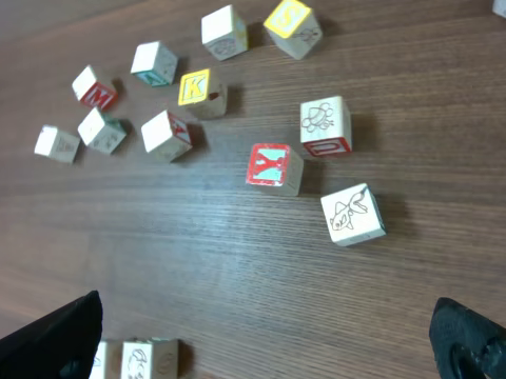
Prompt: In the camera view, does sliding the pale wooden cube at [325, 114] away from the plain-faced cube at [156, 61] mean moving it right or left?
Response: right

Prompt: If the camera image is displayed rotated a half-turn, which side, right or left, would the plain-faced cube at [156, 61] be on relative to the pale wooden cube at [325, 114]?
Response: right

